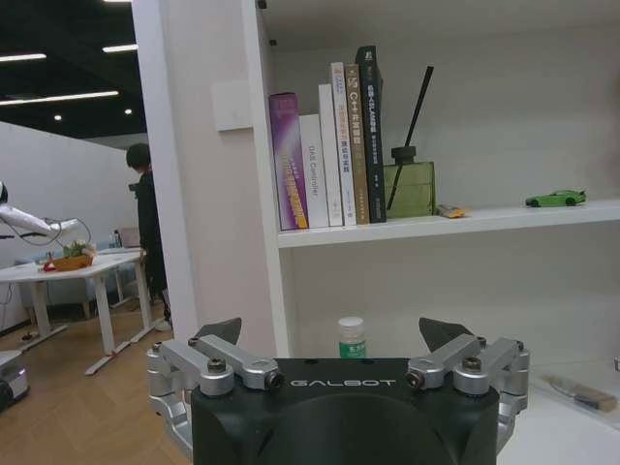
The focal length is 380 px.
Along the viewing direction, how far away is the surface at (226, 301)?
31 inches
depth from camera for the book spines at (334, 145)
22 inches
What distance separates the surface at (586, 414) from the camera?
24 inches
